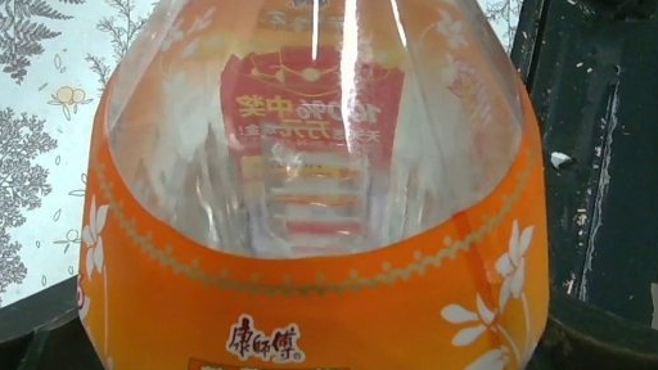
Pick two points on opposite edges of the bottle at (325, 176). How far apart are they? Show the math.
Real span ≈ 6.7 cm
Edges: (88, 176), (541, 176)
Span in the image = 541 - 88 = 453 px
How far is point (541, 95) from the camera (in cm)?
36.3
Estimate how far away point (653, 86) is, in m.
0.373
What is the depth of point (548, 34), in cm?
37.0
